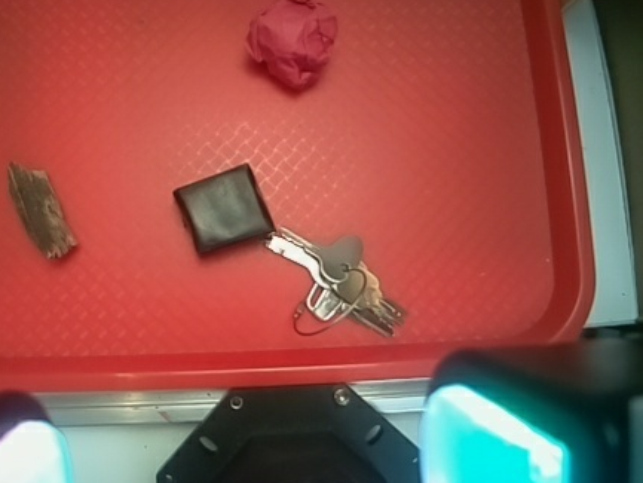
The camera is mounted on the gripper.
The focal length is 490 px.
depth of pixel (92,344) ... 0.270 metres
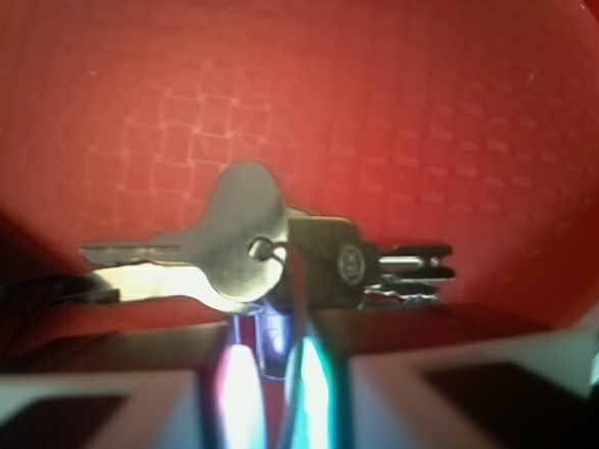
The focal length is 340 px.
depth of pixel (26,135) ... 0.076 metres
